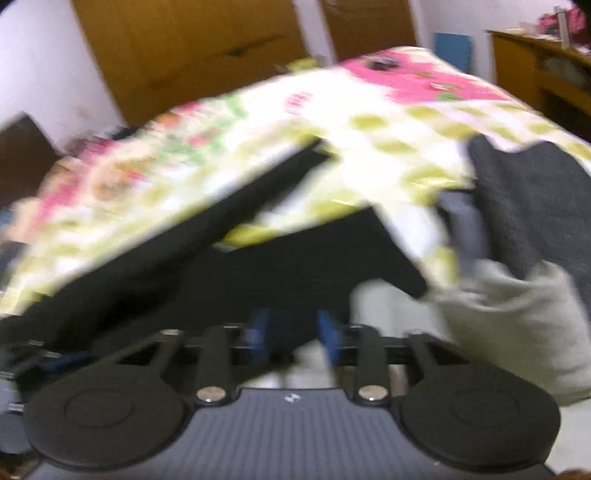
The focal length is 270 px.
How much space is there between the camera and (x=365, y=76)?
0.714 metres

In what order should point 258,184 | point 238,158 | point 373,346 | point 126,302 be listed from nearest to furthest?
point 373,346 → point 126,302 → point 258,184 → point 238,158

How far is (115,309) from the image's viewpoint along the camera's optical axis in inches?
10.95

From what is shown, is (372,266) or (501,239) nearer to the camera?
(501,239)

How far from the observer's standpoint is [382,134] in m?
0.393

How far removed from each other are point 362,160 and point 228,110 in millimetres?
631

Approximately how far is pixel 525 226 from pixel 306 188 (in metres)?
0.254

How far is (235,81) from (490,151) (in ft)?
6.962

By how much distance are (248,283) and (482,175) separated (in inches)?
9.10

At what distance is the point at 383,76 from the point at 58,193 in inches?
50.13

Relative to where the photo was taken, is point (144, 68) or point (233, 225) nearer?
point (233, 225)

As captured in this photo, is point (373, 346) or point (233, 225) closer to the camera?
point (373, 346)

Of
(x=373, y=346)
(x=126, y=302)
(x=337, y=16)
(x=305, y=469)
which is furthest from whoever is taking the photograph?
(x=337, y=16)

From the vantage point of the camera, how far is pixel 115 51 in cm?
146.0

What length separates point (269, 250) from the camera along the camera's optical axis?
277 millimetres

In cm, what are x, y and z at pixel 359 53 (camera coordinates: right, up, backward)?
(65.4, 185.5, -208.0)

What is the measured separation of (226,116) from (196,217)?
0.561 m

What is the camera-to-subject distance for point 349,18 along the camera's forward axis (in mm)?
1838

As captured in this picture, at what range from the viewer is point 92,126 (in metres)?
1.550

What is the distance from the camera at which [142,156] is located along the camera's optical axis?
0.738 m

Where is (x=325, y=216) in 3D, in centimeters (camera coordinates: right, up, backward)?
(3.8, 3.5, -29.5)

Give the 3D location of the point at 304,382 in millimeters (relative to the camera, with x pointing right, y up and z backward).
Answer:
(9, -90, -170)

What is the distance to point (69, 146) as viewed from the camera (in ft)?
3.863
